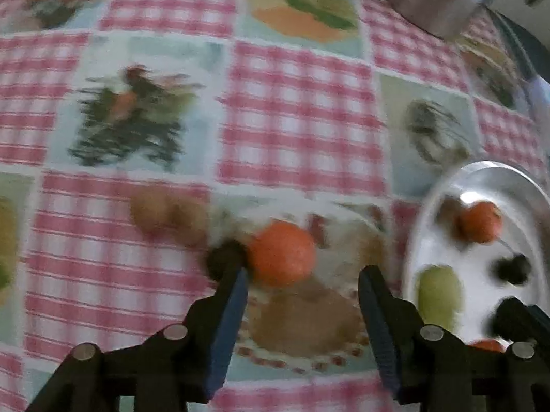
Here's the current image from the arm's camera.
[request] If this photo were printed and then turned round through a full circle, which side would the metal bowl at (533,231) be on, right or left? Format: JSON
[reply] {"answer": "right"}
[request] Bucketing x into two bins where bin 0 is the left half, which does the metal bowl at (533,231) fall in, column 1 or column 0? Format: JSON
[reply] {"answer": "column 1"}
